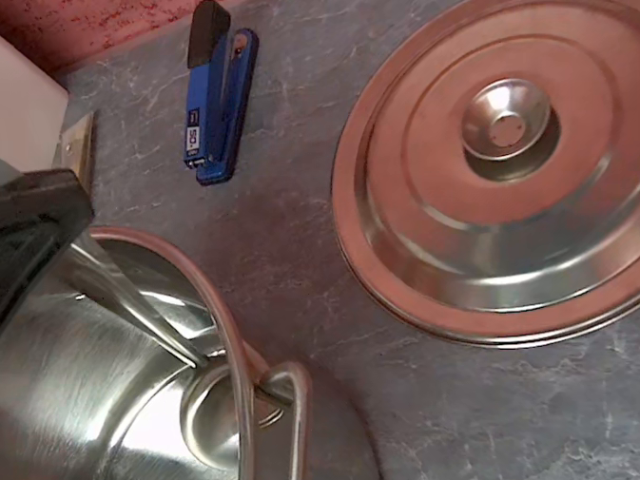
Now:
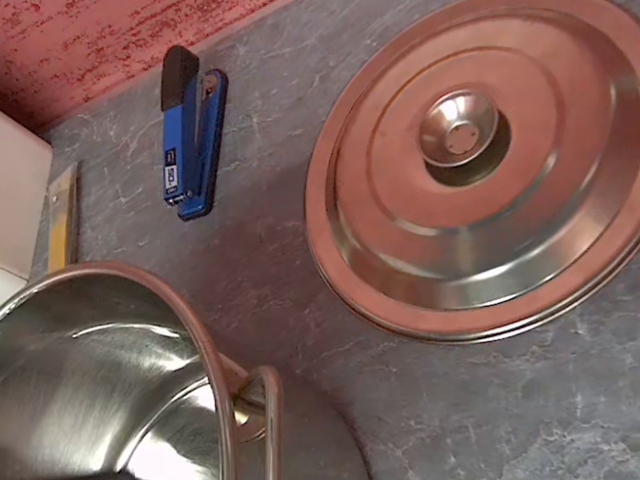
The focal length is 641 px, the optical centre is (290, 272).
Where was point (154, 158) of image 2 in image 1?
[175, 115]
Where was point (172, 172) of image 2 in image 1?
[194, 133]
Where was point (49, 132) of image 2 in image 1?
[66, 77]
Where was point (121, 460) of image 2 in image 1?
[120, 428]
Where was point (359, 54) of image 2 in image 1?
[402, 28]
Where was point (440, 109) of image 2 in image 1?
[487, 97]
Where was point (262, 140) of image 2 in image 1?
[291, 109]
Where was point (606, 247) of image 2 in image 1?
out of view
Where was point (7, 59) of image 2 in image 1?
out of view
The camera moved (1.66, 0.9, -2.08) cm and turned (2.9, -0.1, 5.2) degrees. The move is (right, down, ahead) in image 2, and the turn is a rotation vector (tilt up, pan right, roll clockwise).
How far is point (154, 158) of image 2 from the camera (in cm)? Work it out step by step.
Same point in image 1: (175, 115)
Lens distortion: small, but non-square pixels can throw off triangulation
Depth by eye ≈ 66.2 cm
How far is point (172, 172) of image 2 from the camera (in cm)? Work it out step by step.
Same point in image 1: (194, 133)
Lens distortion: small, but non-square pixels can throw off triangulation
Depth by eye ≈ 57.5 cm
